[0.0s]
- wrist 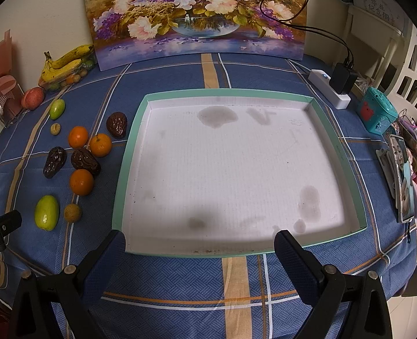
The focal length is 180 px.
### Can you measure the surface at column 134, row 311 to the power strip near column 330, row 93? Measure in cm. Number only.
49.4

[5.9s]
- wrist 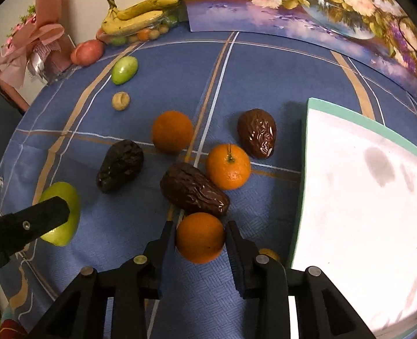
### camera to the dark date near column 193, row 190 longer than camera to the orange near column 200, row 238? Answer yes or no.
yes

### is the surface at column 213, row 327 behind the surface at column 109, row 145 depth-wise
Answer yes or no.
no

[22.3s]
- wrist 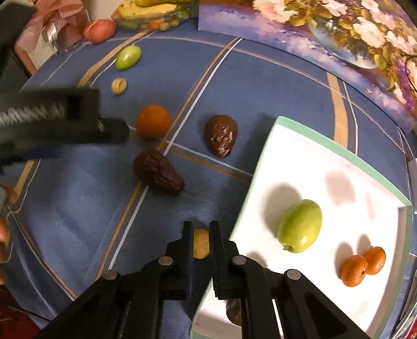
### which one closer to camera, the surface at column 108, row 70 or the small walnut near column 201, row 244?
small walnut near column 201, row 244

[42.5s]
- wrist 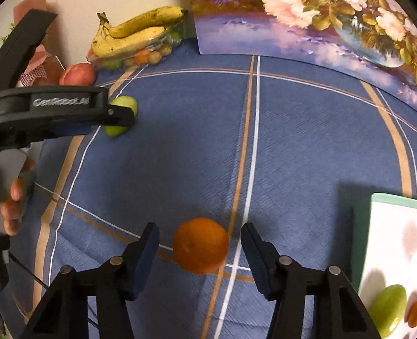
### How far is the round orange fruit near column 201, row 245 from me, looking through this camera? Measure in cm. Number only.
9.9

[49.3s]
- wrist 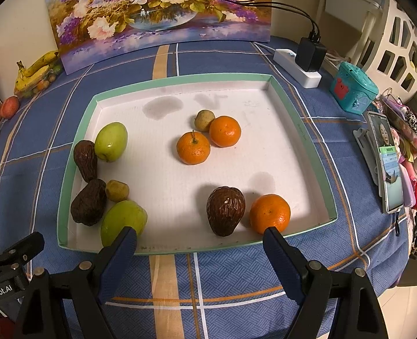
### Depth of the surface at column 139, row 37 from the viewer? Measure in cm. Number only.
32.7

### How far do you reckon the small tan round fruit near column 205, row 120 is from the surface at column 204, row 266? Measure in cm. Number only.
15.5

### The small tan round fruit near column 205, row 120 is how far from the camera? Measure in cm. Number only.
20.0

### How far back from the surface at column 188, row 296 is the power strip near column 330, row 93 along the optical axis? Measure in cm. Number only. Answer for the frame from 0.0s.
15.6

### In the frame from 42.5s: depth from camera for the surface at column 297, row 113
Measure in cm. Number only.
16.6

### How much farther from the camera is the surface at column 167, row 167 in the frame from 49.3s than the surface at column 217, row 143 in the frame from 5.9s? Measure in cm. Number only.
3.0

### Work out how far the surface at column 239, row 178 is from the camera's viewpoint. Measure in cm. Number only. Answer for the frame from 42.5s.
14.4

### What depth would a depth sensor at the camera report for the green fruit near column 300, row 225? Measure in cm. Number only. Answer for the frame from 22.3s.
12.1

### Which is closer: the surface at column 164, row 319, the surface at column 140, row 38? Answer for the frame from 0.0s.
surface at column 164, row 319

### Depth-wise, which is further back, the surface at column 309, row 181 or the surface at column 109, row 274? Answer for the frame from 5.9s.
surface at column 309, row 181

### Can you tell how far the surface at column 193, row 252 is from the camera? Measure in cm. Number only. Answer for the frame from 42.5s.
9.8

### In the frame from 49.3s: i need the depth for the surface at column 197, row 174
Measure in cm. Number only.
18.9

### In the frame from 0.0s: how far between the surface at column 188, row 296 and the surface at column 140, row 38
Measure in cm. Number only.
52.6

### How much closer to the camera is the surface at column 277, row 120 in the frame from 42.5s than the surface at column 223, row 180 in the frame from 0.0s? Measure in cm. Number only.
4.0

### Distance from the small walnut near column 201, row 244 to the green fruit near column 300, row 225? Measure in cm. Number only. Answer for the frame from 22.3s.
8.0

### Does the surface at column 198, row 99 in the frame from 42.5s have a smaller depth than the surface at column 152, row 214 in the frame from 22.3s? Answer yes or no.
no

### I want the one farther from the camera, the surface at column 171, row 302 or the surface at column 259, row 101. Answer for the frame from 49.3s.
surface at column 259, row 101

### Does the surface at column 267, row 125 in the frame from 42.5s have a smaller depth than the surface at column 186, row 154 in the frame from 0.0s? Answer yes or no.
yes

